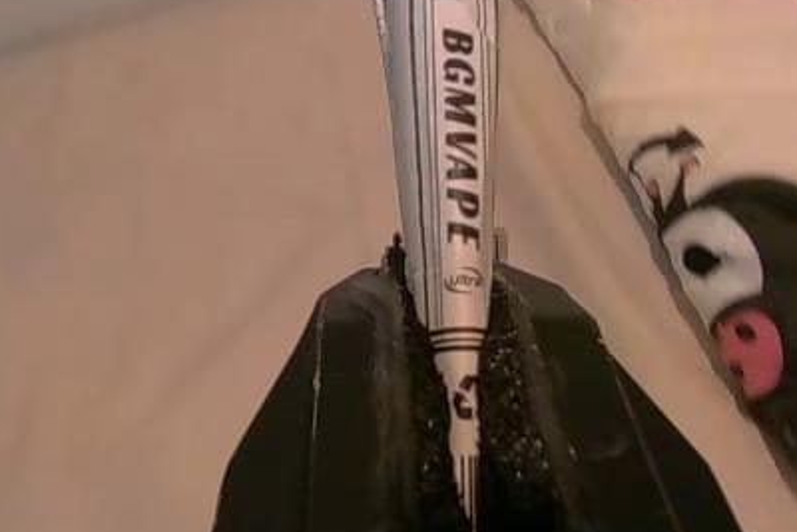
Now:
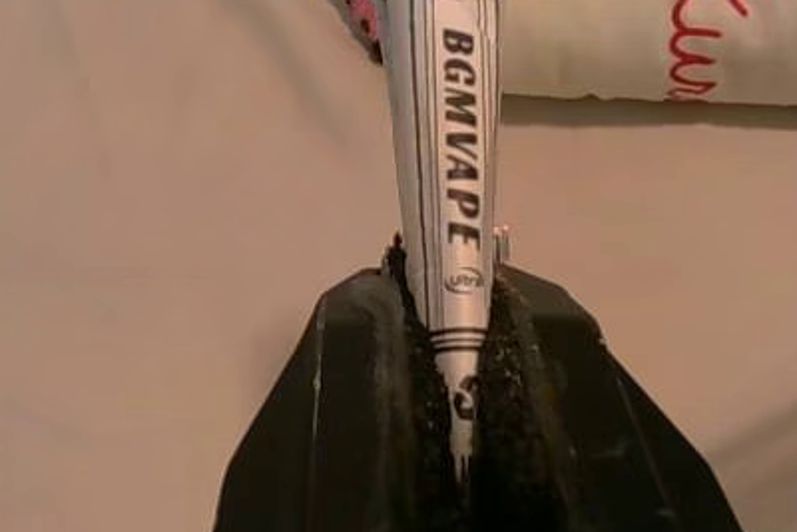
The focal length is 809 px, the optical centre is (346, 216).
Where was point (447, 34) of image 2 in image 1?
moved
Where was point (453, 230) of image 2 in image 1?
moved
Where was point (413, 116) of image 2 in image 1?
moved
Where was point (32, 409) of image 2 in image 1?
out of view
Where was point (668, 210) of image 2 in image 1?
out of view
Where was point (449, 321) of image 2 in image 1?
moved
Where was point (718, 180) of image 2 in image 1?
out of view
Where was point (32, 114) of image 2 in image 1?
hidden
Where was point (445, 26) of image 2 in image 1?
moved
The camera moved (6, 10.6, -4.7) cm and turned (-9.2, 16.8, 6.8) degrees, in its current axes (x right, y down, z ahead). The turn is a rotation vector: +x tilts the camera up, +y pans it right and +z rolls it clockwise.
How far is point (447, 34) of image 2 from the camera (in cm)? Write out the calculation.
Match in image 1: it moved, so can't triangulate
Estimated depth ~ 9.1 cm
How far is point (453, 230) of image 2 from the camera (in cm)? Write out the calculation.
Match in image 1: it moved, so can't triangulate
Estimated depth ~ 8.2 cm
